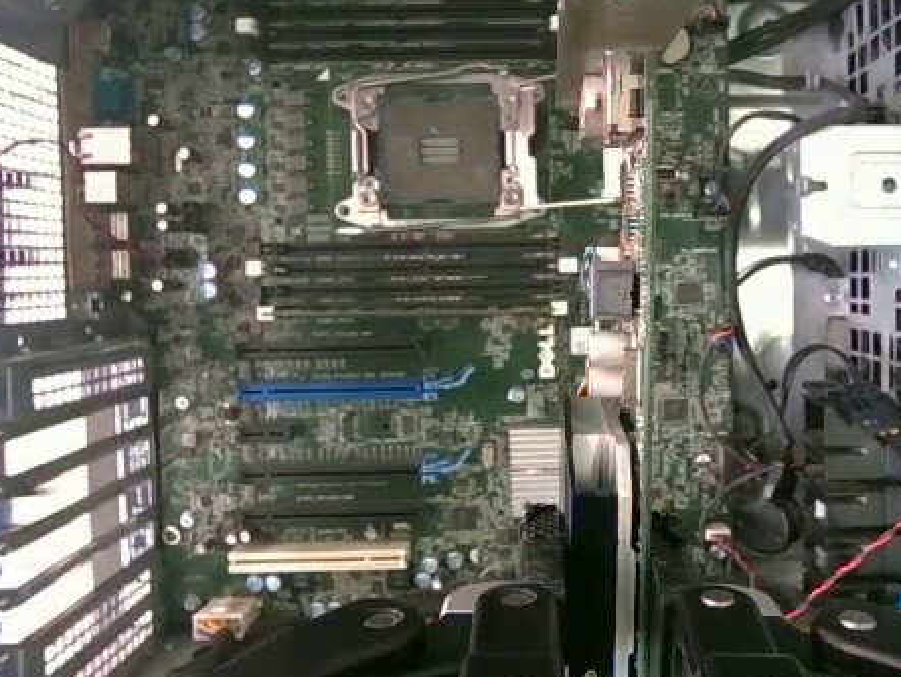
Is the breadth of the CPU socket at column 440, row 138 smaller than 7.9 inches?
yes
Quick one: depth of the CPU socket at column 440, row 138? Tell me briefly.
The CPU socket at column 440, row 138 appears at a camera distance of 38.9 centimetres.
